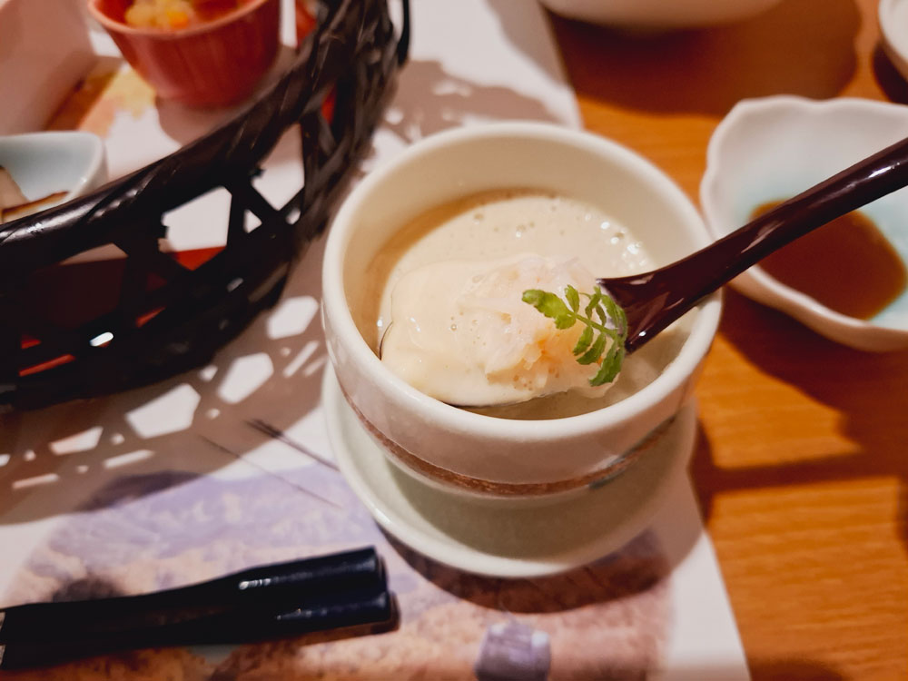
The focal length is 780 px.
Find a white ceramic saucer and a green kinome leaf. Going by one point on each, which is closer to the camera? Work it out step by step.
White ceramic saucer: pixel (508, 525), depth ~ 18.4 cm
Green kinome leaf: pixel (591, 327), depth ~ 15.7 cm
Compare the depths: 15.7 < 18.4
Closer to the camera: green kinome leaf
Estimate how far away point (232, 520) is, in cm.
19.8
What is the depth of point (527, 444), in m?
0.15
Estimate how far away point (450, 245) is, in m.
0.21
